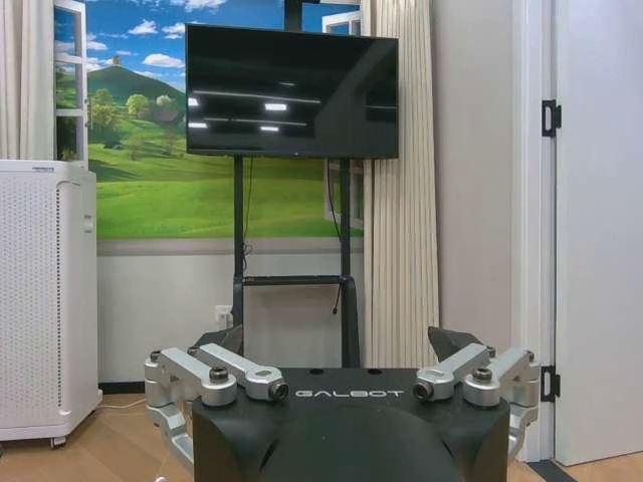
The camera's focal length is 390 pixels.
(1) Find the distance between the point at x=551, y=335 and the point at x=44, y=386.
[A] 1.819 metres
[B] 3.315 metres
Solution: [A] 1.819 metres
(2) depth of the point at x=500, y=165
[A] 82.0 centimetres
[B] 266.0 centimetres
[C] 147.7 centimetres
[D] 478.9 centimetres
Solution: [C] 147.7 centimetres
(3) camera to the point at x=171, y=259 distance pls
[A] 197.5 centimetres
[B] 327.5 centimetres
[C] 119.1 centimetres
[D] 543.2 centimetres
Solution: [A] 197.5 centimetres
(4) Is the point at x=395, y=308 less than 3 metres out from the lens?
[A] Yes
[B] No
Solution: [A] Yes
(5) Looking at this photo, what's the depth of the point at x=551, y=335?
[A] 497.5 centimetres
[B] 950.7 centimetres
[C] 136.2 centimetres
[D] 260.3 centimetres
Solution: [C] 136.2 centimetres
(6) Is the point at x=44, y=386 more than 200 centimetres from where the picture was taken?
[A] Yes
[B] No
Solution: [B] No
